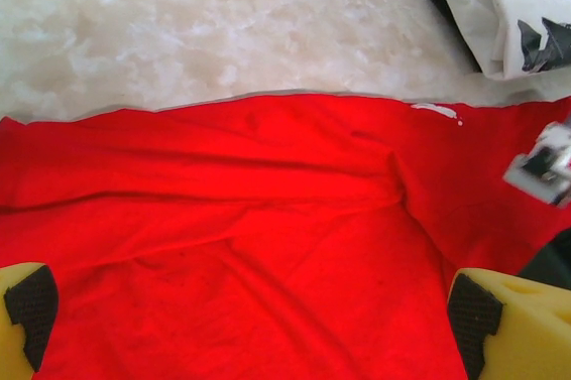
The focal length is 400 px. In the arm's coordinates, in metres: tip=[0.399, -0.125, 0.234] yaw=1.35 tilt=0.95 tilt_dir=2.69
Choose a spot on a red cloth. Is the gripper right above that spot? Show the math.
Red cloth: pixel (265, 236)
Spot straight below the gripper: (159, 317)
Offset right in the image ≈ 0.079 m
Offset up in the image ≈ 0.062 m
Image right, in the arm's axes = (cos(yaw), sin(yaw)) = (cos(1.35), sin(1.35)) = (0.219, 0.976)
Image up, in the arm's axes = (-sin(yaw), cos(yaw)) = (-0.976, 0.219)
Move = offset right · image right + offset up · image up = 0.079 · (0.219, 0.976) + 0.062 · (-0.976, 0.219) = (-0.043, 0.091) m
New position = tip + move = (0.399, -0.125) + (-0.043, 0.091) = (0.356, -0.034) m
Length of the move = √((-0.043)² + 0.091²) = 0.101 m
Lined up (within 0.02 m)? 0.101 ≥ 0.02, so no
